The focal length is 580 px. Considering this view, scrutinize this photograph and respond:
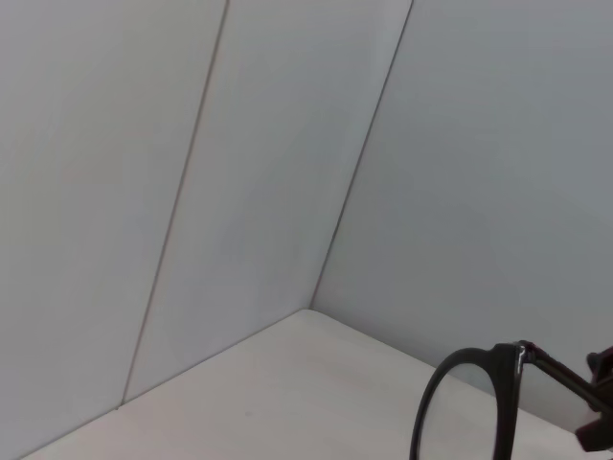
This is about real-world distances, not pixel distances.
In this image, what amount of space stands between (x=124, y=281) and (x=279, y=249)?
0.859 feet

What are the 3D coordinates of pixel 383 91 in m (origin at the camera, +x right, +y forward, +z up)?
(0.111, 0.775, 0.187)

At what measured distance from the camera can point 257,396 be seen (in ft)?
1.869

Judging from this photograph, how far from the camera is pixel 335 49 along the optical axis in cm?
59.7

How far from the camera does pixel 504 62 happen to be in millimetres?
724

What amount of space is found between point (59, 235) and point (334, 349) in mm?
448

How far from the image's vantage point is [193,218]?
1.575ft

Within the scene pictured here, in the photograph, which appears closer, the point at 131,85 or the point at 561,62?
the point at 131,85

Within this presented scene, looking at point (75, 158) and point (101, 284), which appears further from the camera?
point (101, 284)

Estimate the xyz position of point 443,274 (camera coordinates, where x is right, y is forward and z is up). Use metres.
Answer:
(0.193, 0.784, -0.056)

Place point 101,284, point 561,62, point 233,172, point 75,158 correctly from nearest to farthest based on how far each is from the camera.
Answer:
point 75,158 → point 101,284 → point 233,172 → point 561,62

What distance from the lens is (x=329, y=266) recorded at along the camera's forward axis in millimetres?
841

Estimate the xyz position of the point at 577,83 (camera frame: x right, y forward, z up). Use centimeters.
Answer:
(32.8, 69.9, 17.7)

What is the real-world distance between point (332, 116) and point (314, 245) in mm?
189

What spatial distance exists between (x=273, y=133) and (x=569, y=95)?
38.6 centimetres

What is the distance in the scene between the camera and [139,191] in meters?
0.405

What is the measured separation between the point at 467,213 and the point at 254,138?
36.1 cm

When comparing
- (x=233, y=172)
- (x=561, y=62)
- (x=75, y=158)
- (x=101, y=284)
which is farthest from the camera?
(x=561, y=62)

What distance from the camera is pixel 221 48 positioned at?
1.391ft

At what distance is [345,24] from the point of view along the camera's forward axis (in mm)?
593

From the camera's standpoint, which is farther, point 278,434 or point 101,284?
point 278,434

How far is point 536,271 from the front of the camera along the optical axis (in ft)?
2.432

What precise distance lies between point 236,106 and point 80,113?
16.1 cm
